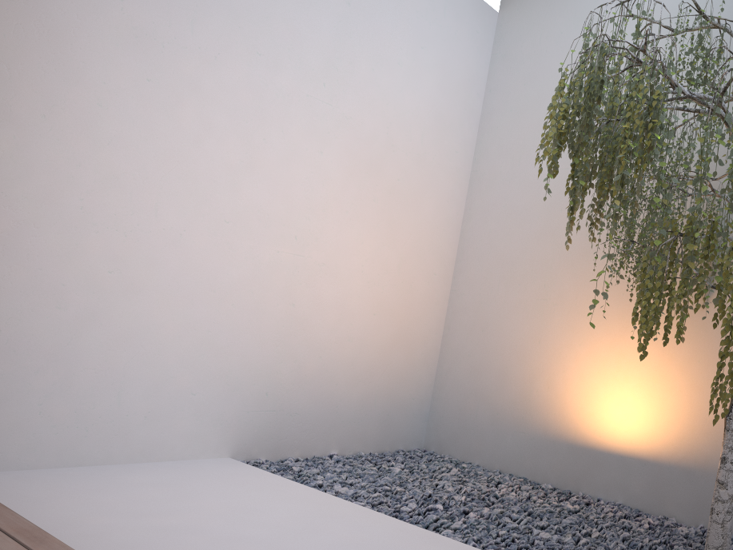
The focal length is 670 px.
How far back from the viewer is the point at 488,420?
443 cm

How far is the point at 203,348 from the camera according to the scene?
146 inches

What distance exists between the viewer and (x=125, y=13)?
3402mm

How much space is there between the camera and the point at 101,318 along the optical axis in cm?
341

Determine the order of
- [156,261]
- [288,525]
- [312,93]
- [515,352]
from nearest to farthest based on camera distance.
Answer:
[288,525] < [156,261] < [312,93] < [515,352]

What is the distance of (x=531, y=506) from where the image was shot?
3.37 meters

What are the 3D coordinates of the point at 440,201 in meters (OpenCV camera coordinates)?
(0.50, -0.52, 4.76)

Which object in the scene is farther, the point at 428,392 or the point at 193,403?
the point at 428,392

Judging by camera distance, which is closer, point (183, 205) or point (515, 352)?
point (183, 205)

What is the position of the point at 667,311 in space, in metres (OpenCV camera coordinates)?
(1.09, 0.13, 2.30)

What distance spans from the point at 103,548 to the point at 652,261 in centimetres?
200

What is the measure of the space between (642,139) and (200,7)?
231 cm

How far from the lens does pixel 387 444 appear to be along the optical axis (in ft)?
15.0

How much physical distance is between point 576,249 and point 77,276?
8.61ft

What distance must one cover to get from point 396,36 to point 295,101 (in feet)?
2.91

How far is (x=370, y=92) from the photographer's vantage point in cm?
430

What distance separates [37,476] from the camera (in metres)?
3.16

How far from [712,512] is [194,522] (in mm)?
2128

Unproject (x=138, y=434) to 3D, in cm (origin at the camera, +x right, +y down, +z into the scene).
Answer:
(-101, 76, 354)

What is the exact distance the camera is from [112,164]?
340 centimetres

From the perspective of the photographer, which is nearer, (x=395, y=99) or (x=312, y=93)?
(x=312, y=93)

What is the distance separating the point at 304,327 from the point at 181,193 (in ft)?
3.25

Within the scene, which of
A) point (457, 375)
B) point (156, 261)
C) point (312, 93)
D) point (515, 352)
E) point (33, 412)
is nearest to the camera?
point (33, 412)
